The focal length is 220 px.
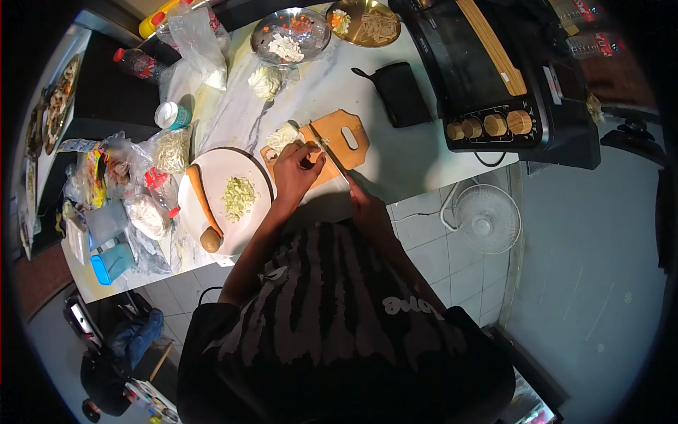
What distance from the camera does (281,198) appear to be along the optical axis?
17.19 inches

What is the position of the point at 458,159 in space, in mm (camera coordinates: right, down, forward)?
(321, -162, 521)

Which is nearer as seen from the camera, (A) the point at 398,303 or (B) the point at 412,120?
(A) the point at 398,303

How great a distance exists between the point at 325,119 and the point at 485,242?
125.0 centimetres

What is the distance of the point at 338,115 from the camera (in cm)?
45.2

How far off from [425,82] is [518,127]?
307 mm

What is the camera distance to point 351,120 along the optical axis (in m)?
0.458

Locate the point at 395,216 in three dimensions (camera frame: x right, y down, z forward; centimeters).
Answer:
(37.8, -1.4, 151.8)

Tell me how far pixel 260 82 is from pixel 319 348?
48.5 cm

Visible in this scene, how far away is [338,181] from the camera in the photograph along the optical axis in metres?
0.498

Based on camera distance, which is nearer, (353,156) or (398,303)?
(398,303)

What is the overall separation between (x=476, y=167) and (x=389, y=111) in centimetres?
30.6

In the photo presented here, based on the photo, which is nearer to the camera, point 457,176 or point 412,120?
point 412,120

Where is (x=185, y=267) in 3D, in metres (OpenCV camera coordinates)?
(-0.454, 0.141, 0.499)

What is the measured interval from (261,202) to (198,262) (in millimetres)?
273

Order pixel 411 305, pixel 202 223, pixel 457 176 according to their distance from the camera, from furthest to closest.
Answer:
pixel 457 176, pixel 202 223, pixel 411 305

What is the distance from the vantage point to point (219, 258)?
504 millimetres

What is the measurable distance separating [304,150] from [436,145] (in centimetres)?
33.4

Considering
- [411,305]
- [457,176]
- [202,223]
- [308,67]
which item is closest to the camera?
[411,305]

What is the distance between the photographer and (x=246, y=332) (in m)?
0.195

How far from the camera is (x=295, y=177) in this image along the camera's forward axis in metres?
0.414

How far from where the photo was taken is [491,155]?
0.528 metres

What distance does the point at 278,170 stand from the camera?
0.421m
